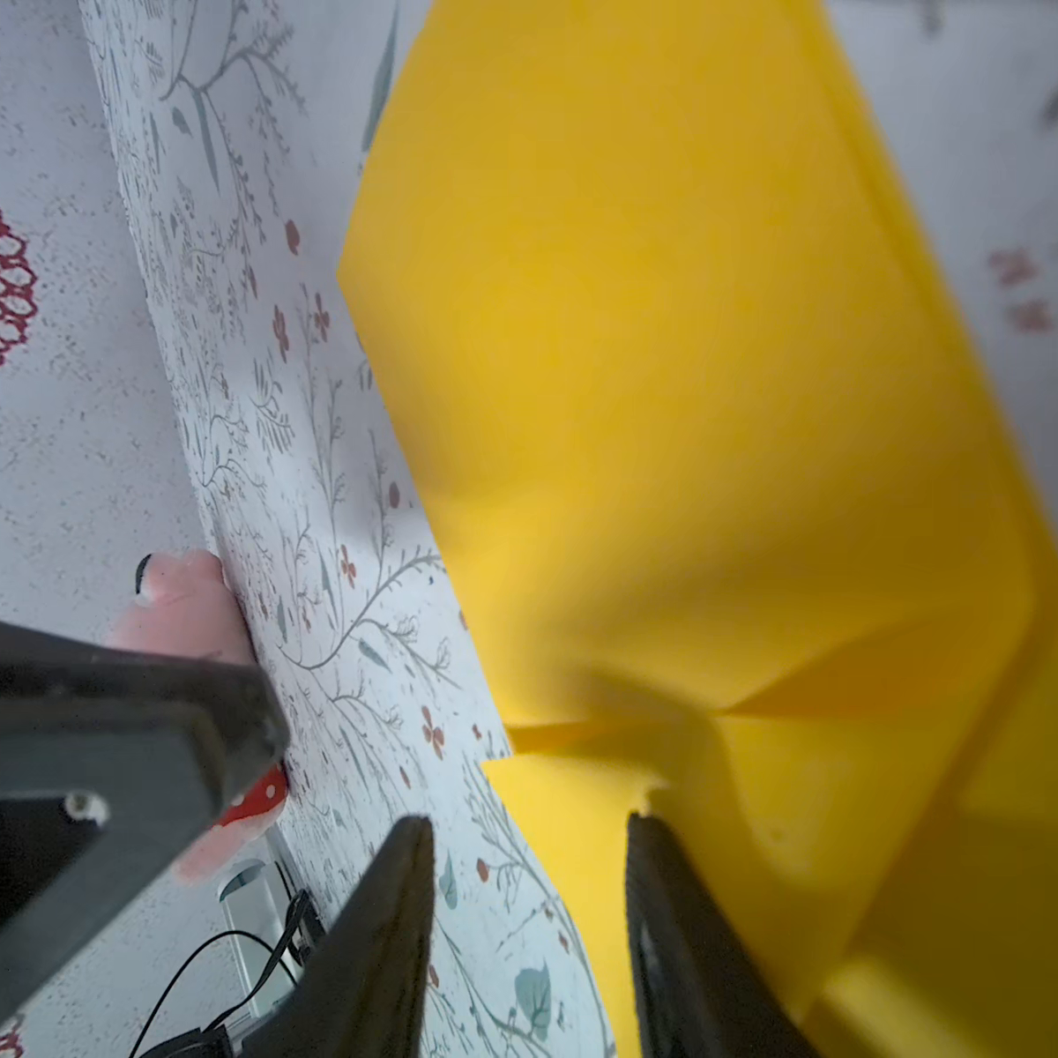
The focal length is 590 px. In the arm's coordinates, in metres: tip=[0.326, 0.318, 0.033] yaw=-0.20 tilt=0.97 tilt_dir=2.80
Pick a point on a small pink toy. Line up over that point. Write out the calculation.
Small pink toy: at (185, 605)
Spot straight below the gripper: (602, 804)
Error right in the picture ≈ -0.372 m
Error up in the picture ≈ -0.112 m (measured in the arm's xy plane; from this camera angle, the point appears above the landing spot)
Picture right, in the arm's axes = (cos(yaw), sin(yaw)) = (cos(-0.20), sin(-0.20)) = (0.980, -0.199)
Picture up, in the arm's axes = (-sin(yaw), cos(yaw)) = (0.199, 0.980)
Move = error right × picture right + error up × picture up = -0.372 × (0.980, -0.199) + (-0.112) × (0.199, 0.980) = (-0.387, -0.036) m
New position = tip + move = (0.326, 0.318) + (-0.387, -0.036) = (-0.061, 0.282) m
Distance to move = √((-0.387)² + (-0.036)²) = 0.389 m
Lined up before the move (within 0.02 m)? 0.389 ≥ 0.02, so no
